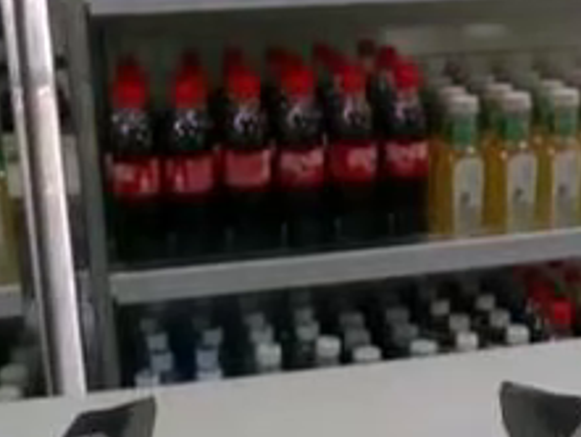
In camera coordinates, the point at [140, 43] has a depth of 54.2 inches.
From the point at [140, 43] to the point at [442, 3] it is 19.7 inches.
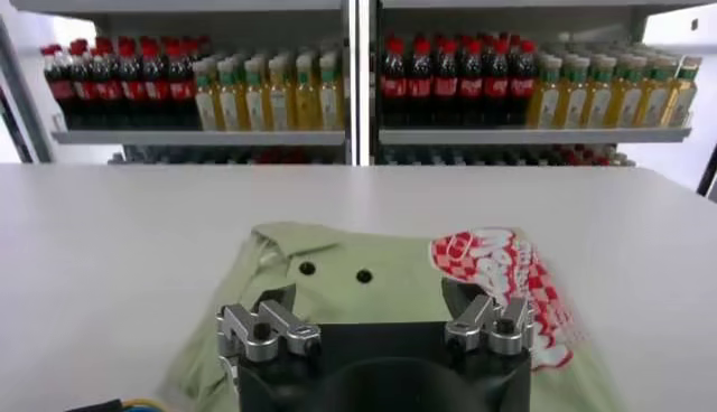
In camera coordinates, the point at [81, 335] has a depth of 11.8 inches.
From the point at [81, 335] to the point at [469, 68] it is 39.7 inches.
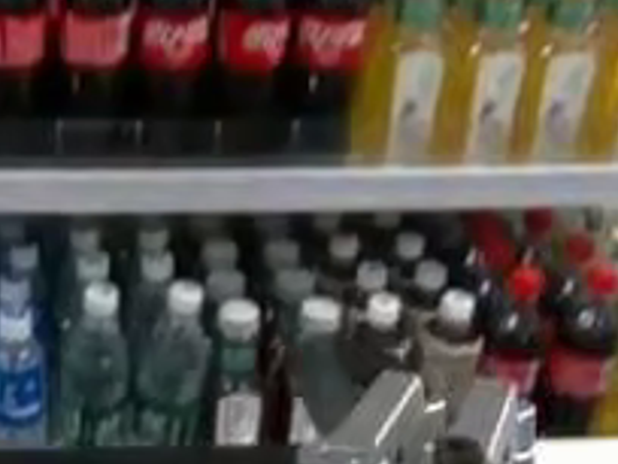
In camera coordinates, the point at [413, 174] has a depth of 37.3 inches.
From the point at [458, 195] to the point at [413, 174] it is 2.0 inches.
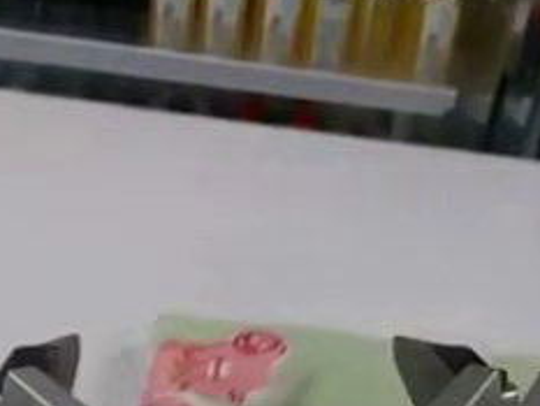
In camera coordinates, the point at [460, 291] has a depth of 16.0 inches.
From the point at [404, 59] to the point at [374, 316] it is 29.9 inches.
